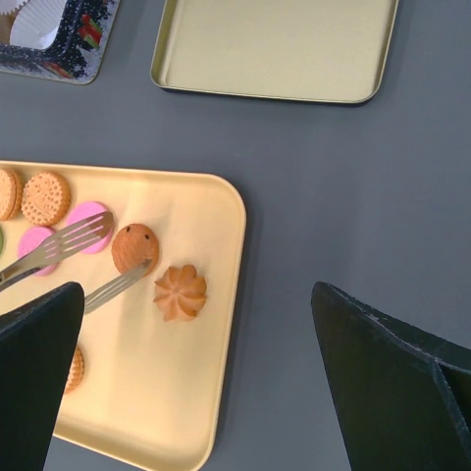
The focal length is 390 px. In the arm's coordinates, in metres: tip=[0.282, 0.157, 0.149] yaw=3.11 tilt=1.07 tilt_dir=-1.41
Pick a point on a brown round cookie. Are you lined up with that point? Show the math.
Brown round cookie: pixel (134, 245)
Going straight down, the gripper lands at: (262, 297)
Gap right in the picture ≈ -0.097 m
Gap up in the picture ≈ 0.040 m
Picture right, in the arm's axes = (cos(yaw), sin(yaw)) = (cos(3.11), sin(3.11)) = (-1.000, 0.032)
Picture up, in the arm's axes = (-sin(yaw), cos(yaw)) = (-0.032, -1.000)
Move = gap right × picture right + gap up × picture up = -0.097 × (-1.000, 0.032) + 0.040 × (-0.032, -1.000) = (0.096, -0.043) m
Goal = tip + move = (0.282, 0.157) + (0.096, -0.043) = (0.378, 0.114) m
Distance to move = √(0.096² + (-0.043)²) = 0.105 m
Lined up (within 0.02 m)? 0.105 ≥ 0.02, so no
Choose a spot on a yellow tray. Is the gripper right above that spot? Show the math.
Yellow tray: pixel (143, 407)
Going straight down, the gripper lands at: (262, 297)
Gap right in the picture ≈ -0.093 m
Gap up in the picture ≈ -0.085 m
Picture right, in the arm's axes = (cos(yaw), sin(yaw)) = (cos(3.11), sin(3.11)) = (-1.000, 0.032)
Picture up, in the arm's axes = (-sin(yaw), cos(yaw)) = (-0.032, -1.000)
Move = gap right × picture right + gap up × picture up = -0.093 × (-1.000, 0.032) + (-0.085) × (-0.032, -1.000) = (0.096, 0.082) m
Goal = tip + move = (0.282, 0.157) + (0.096, 0.082) = (0.378, 0.239) m
Distance to move = √(0.096² + 0.082²) = 0.126 m
Lined up (within 0.02 m)? 0.126 ≥ 0.02, so no
